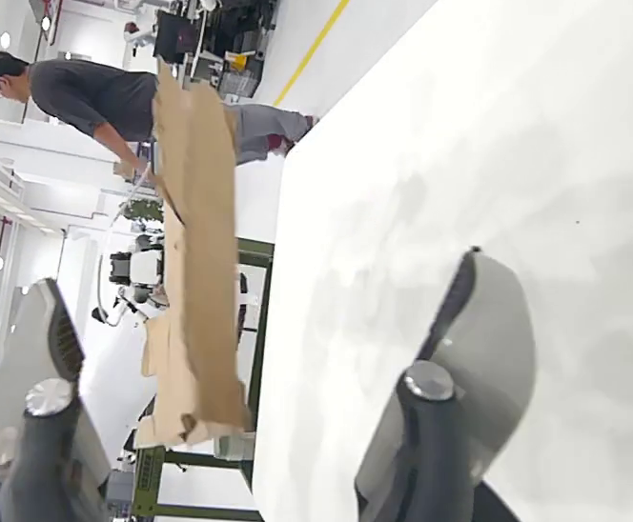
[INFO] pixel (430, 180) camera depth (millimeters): 386
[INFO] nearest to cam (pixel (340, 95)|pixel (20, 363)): pixel (20, 363)
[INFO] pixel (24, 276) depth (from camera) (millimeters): 6290
